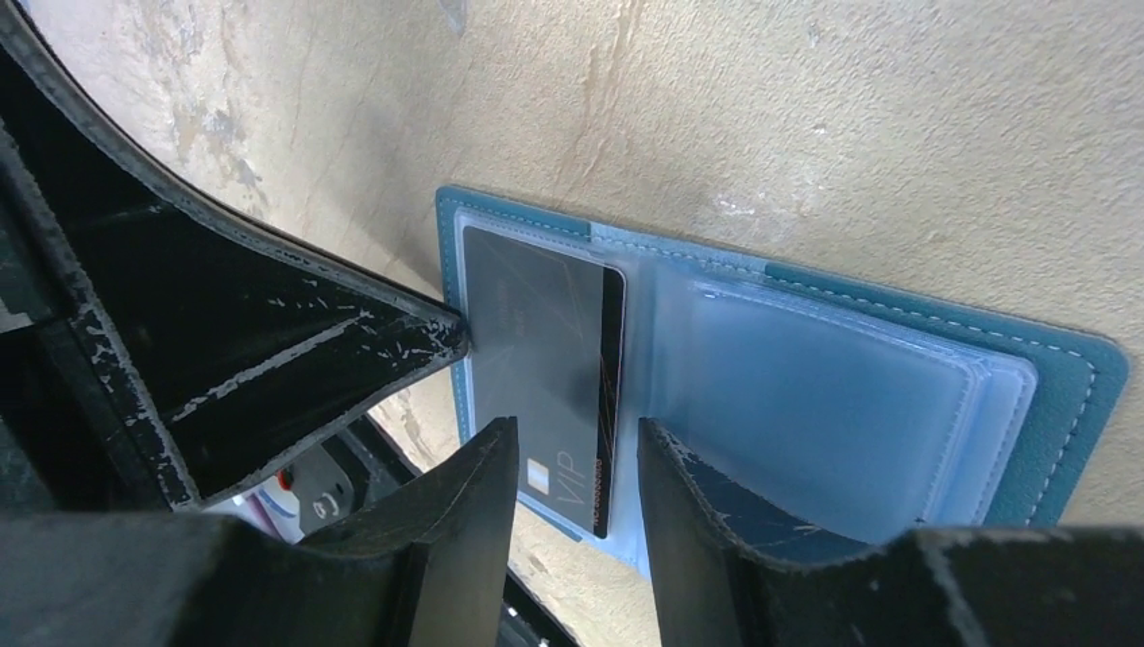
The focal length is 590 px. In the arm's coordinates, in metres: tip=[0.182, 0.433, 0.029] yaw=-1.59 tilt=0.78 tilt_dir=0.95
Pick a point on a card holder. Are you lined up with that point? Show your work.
Card holder: pixel (899, 410)
Spot straight below the gripper: (603, 416)
Gap right in the picture ≈ 0.067 m
Gap up in the picture ≈ 0.025 m
Picture right, in the arm's axes = (cos(yaw), sin(yaw)) = (cos(-1.59), sin(-1.59)) = (-0.019, -1.000)
Picture up, in the arm's axes = (-sin(yaw), cos(yaw)) = (1.000, -0.019)
Move = gap right × picture right + gap up × picture up = 0.067 × (-0.019, -1.000) + 0.025 × (1.000, -0.019) = (0.024, -0.067) m
Goal = tip + move = (0.182, 0.433) + (0.024, -0.067) = (0.206, 0.366) m
Length of the move = √(0.024² + (-0.067)²) = 0.071 m
Lined up (within 0.02 m)? 0.071 ≥ 0.02, so no
